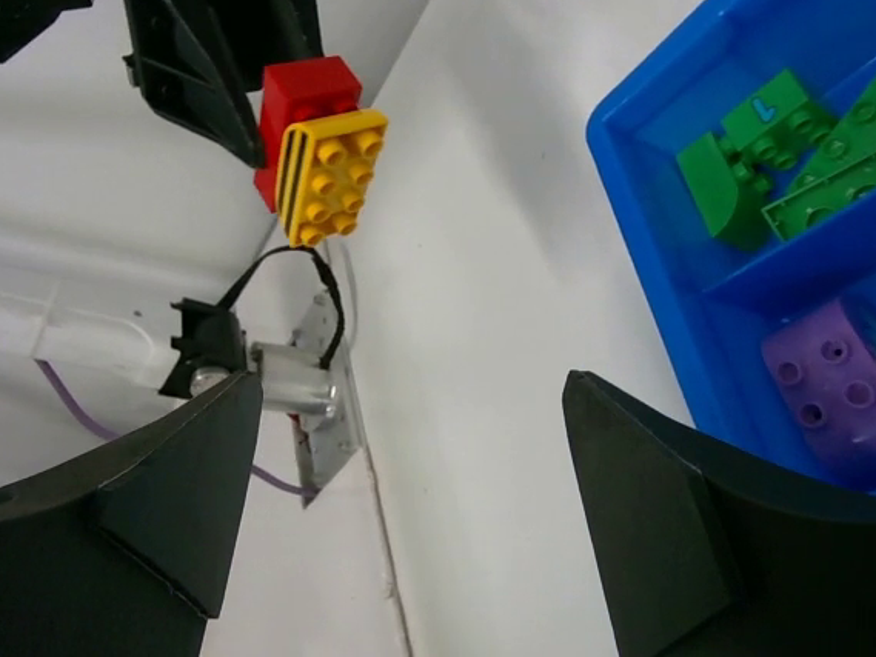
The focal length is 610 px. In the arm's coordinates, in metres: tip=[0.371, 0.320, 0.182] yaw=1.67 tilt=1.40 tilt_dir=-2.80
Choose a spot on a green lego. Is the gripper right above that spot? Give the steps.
Green lego: at (779, 122)
Going straight down, the gripper lands at: (787, 451)
Error right in the image ≈ 0.046 m
Error up in the image ≈ 0.120 m
Image right, in the arm's axes = (cos(yaw), sin(yaw)) = (cos(1.67), sin(1.67)) = (-0.099, 0.995)
Image up, in the arm's axes = (-sin(yaw), cos(yaw)) = (-0.995, -0.099)
Move = error right · image right + error up · image up = 0.046 · (-0.099, 0.995) + 0.120 · (-0.995, -0.099) = (-0.124, 0.034) m
New position = tip + move = (0.371, 0.320) + (-0.124, 0.034) = (0.247, 0.354) m
Length of the move = √((-0.124)² + 0.034²) = 0.129 m
Lined up (within 0.02 m)? 0.129 ≥ 0.02, so no
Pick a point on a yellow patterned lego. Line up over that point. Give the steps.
Yellow patterned lego: at (328, 156)
Going straight down, the gripper lands at: (787, 451)
Error right in the image ≈ -0.043 m
Error up in the image ≈ 0.092 m
Image right, in the arm's axes = (cos(yaw), sin(yaw)) = (cos(1.67), sin(1.67)) = (-0.099, 0.995)
Image up, in the arm's axes = (-sin(yaw), cos(yaw)) = (-0.995, -0.099)
Move = error right · image right + error up · image up = -0.043 · (-0.099, 0.995) + 0.092 · (-0.995, -0.099) = (-0.087, -0.052) m
New position = tip + move = (0.371, 0.320) + (-0.087, -0.052) = (0.284, 0.268) m
Length of the move = √((-0.087)² + (-0.052)²) = 0.101 m
Lined up before the move (within 0.02 m)? 0.101 ≥ 0.02, so no
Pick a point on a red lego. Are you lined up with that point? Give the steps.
Red lego: at (308, 88)
Going straight down, the gripper lands at: (787, 451)
Error right in the image ≈ -0.044 m
Error up in the image ≈ 0.119 m
Image right, in the arm's axes = (cos(yaw), sin(yaw)) = (cos(1.67), sin(1.67)) = (-0.099, 0.995)
Image up, in the arm's axes = (-sin(yaw), cos(yaw)) = (-0.995, -0.099)
Move = error right · image right + error up · image up = -0.044 · (-0.099, 0.995) + 0.119 · (-0.995, -0.099) = (-0.114, -0.056) m
New position = tip + move = (0.371, 0.320) + (-0.114, -0.056) = (0.257, 0.264) m
Length of the move = √((-0.114)² + (-0.056)²) = 0.127 m
Lined up (within 0.02 m)? 0.127 ≥ 0.02, so no
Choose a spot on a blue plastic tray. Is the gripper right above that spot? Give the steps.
Blue plastic tray: at (815, 6)
Going straight down, the gripper lands at: (787, 451)
Error right in the image ≈ 0.075 m
Error up in the image ≈ 0.144 m
Image right, in the arm's axes = (cos(yaw), sin(yaw)) = (cos(1.67), sin(1.67)) = (-0.099, 0.995)
Image up, in the arm's axes = (-sin(yaw), cos(yaw)) = (-0.995, -0.099)
Move = error right · image right + error up · image up = 0.075 · (-0.099, 0.995) + 0.144 · (-0.995, -0.099) = (-0.151, 0.060) m
New position = tip + move = (0.371, 0.320) + (-0.151, 0.060) = (0.220, 0.380) m
Length of the move = √((-0.151)² + 0.060²) = 0.162 m
Lined up (within 0.02 m)? 0.162 ≥ 0.02, so no
